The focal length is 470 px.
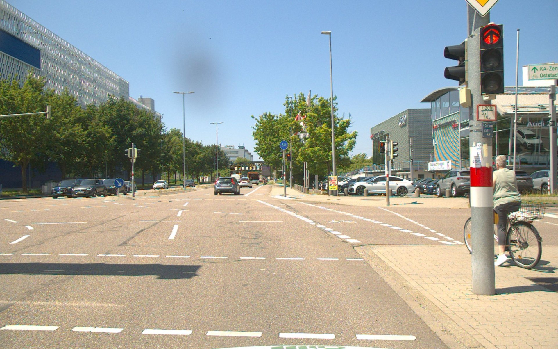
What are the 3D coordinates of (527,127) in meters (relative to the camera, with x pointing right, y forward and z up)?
(22.30, 42.90, 3.81)

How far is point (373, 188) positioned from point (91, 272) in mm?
27012

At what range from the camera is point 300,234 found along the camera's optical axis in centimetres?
1171

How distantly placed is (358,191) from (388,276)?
84.6 ft

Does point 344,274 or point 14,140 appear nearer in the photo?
point 344,274

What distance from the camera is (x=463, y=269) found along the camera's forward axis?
7413mm

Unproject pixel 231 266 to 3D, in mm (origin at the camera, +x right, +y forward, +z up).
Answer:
(-847, 7653, -1470)

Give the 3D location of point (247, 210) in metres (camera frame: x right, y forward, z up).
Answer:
(-1.50, 19.61, -1.53)

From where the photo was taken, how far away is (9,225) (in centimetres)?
1409

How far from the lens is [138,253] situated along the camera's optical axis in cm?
879

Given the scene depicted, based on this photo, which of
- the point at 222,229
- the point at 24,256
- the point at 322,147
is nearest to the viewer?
the point at 24,256

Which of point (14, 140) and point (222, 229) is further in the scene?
point (14, 140)

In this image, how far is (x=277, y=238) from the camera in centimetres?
1090

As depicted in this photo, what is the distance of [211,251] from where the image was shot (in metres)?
9.18

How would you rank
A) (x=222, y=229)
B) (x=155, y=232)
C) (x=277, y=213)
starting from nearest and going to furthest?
(x=155, y=232) → (x=222, y=229) → (x=277, y=213)

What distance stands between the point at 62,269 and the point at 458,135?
175 ft

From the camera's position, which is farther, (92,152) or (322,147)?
(92,152)

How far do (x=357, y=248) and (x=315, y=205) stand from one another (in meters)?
13.5

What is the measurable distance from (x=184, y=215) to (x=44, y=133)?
43631 mm

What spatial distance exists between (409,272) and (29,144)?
185 feet

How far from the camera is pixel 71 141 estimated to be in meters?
57.5

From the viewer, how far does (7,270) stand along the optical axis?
23.6 ft

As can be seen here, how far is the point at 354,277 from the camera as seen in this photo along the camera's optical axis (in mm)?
6991
